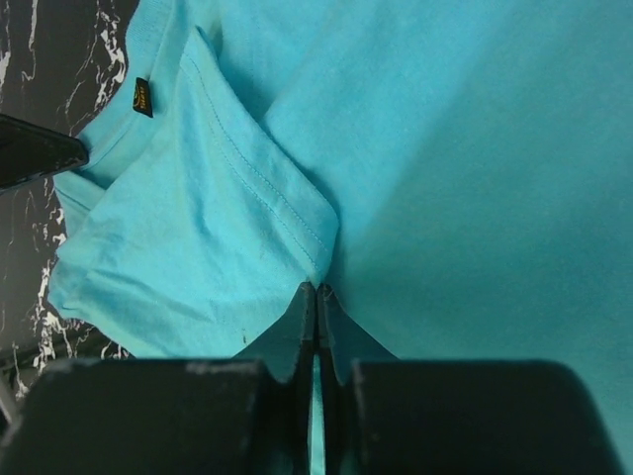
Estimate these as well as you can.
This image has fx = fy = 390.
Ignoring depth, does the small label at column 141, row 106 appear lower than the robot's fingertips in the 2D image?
No.
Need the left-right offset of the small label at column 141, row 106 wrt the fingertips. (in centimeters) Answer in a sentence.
With respect to the gripper tips, the lateral displacement of the small label at column 141, row 106 is 8.5cm left.
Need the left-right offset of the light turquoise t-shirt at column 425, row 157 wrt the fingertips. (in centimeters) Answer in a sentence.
With respect to the gripper tips, the lateral displacement of the light turquoise t-shirt at column 425, row 157 is 3.6cm right.
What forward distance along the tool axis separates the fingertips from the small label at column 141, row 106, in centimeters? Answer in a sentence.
Counting only the direction the gripper points, the small label at column 141, row 106 is ahead of the jaw tips by 9.1cm.
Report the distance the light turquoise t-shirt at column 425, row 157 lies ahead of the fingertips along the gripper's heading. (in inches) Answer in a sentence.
Along the tool axis, the light turquoise t-shirt at column 425, row 157 sits beyond the tool tip by 0.8in.
